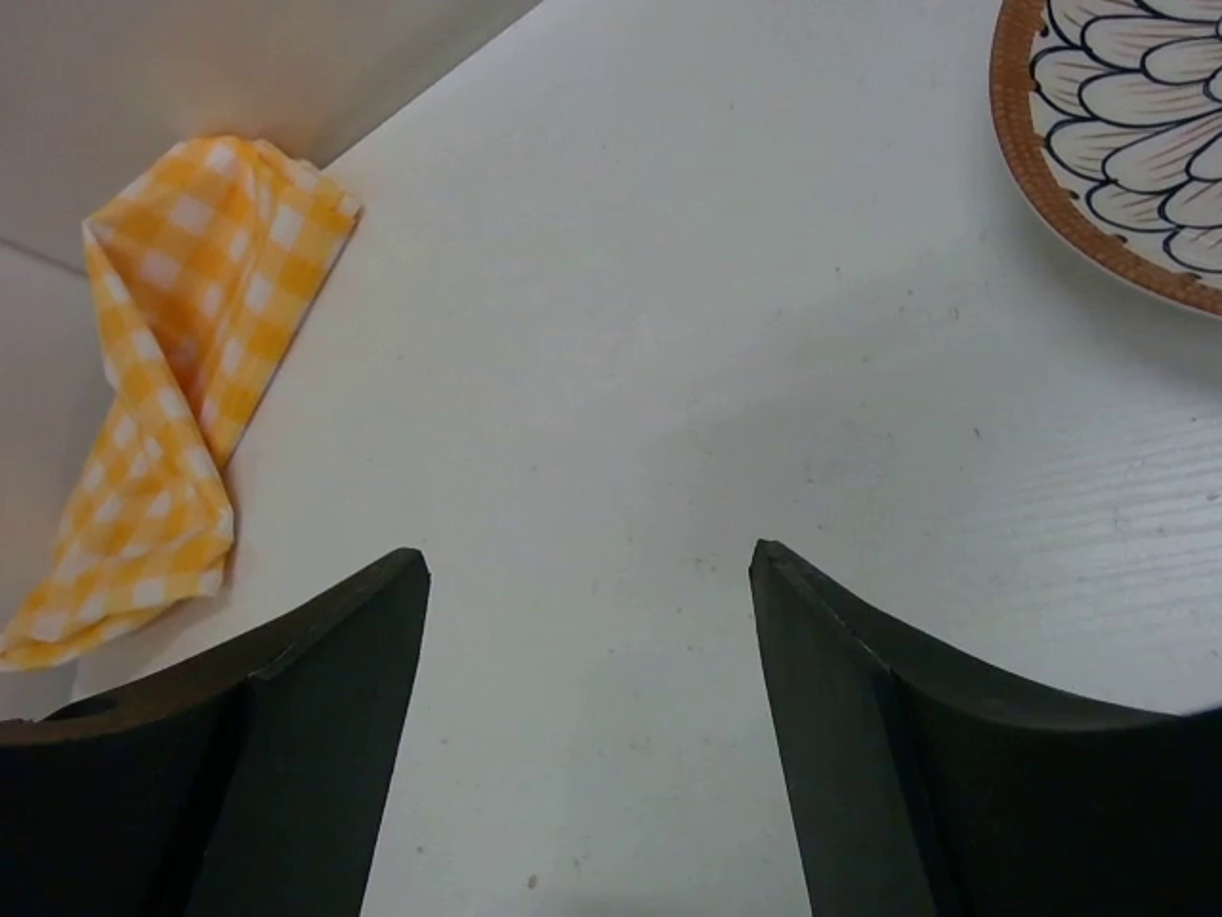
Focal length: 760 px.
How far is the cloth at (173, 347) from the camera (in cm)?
55.7
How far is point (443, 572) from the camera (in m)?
0.374
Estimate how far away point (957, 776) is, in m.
0.061
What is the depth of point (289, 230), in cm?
51.7
